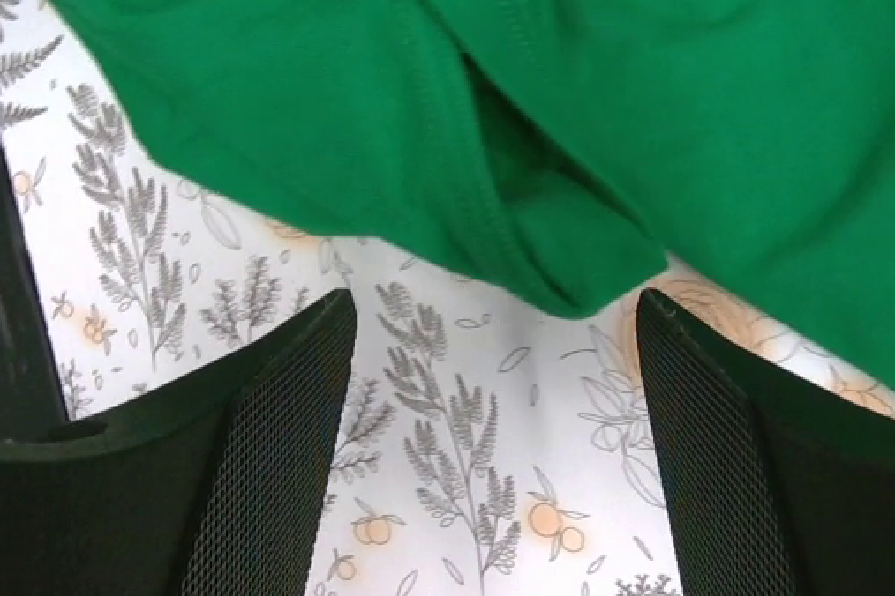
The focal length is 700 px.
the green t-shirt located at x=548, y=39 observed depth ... 7.5 inches
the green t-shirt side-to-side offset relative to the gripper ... right by 0.6 inches
